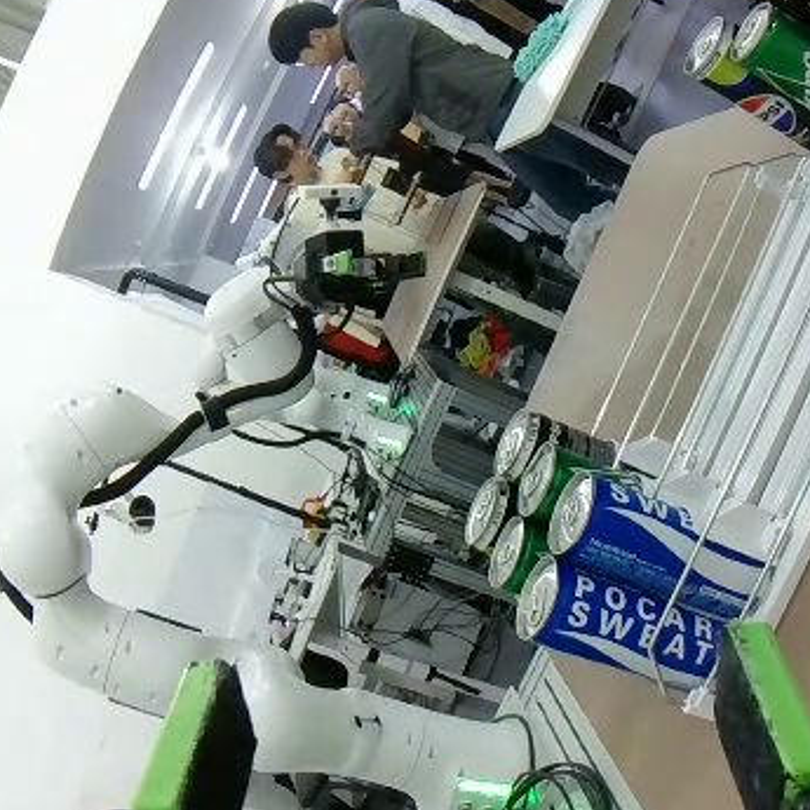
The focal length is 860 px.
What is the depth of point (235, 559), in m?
2.958
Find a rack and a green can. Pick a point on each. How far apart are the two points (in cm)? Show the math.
Rack: at (759, 456), depth ≈ 57.7 cm
Green can: at (520, 550), depth ≈ 55.2 cm
Difference in the image plane ≈ 17.6 cm
Depth difference = 57.7 − 55.2 = 2.5 cm
Distance = √(difference in the image plane² + depth difference²) = √(17.6² + 2.5²) = 17.8 cm
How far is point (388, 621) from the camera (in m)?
3.494
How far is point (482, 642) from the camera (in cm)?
354.3
